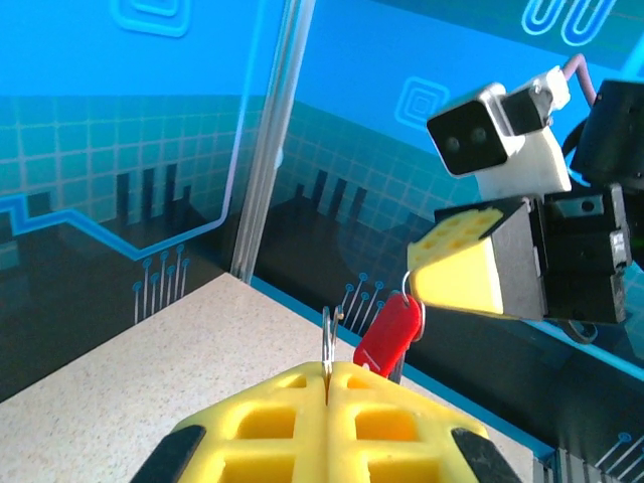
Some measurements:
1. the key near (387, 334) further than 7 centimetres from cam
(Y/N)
Y
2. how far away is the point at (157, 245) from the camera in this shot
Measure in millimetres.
657 millimetres from the camera.
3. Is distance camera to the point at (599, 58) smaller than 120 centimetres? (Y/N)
Y
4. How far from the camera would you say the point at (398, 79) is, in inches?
Somewhere near 25.3 inches.
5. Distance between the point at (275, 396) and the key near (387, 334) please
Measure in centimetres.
10.8 centimetres or so.
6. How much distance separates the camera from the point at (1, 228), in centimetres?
Depth: 42.7 centimetres.
